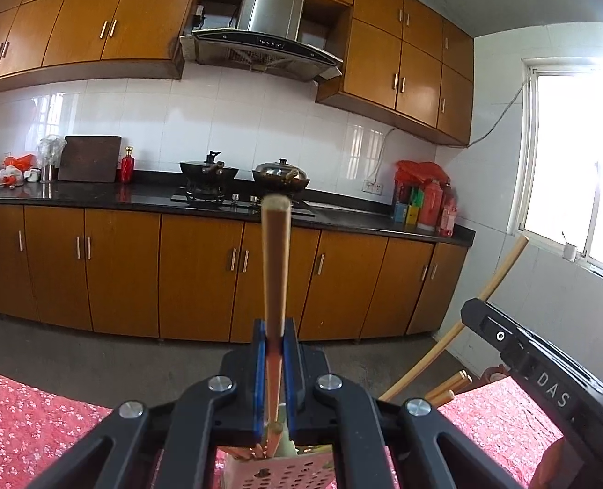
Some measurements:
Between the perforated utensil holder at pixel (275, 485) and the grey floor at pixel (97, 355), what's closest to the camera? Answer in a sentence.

That's the perforated utensil holder.

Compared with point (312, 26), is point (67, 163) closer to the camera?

yep

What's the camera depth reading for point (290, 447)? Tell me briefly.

Looks like 0.21m.

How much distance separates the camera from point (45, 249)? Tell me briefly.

Looks like 0.99m.

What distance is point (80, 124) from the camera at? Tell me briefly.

Looks like 1.33m.

